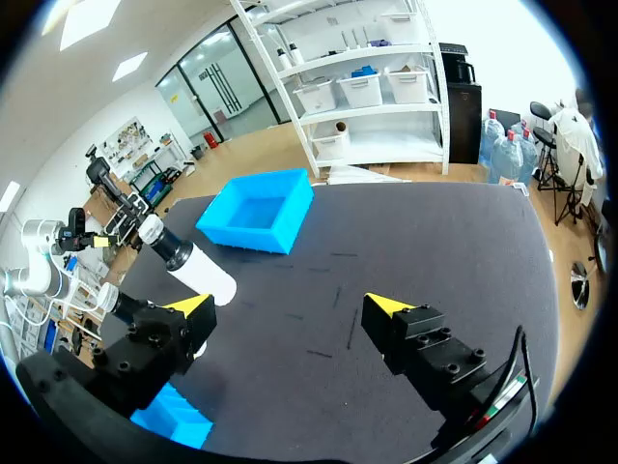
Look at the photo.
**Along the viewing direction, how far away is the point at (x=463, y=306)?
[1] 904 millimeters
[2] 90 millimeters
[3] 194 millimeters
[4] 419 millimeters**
3

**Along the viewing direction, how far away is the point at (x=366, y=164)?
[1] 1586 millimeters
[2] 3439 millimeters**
1

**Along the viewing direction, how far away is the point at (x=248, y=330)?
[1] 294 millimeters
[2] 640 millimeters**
1

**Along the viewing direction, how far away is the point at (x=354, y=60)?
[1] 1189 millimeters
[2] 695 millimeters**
1

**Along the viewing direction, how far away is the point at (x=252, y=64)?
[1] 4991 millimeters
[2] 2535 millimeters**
2

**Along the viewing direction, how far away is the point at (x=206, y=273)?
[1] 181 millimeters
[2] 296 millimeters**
2

